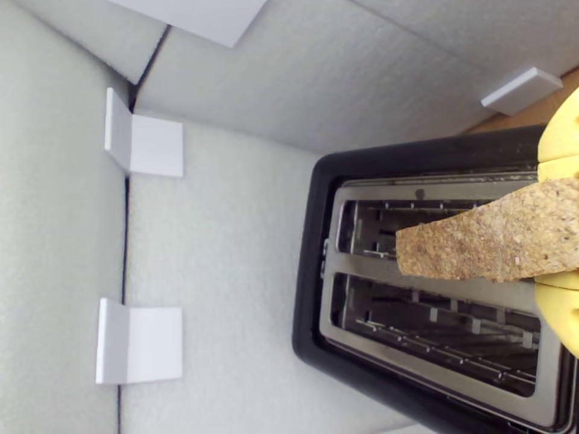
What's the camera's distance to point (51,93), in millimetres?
441

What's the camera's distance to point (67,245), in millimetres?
422

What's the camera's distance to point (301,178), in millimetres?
694

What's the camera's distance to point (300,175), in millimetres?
695

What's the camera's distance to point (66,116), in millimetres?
456

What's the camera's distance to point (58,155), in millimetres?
435

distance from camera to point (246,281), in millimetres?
589

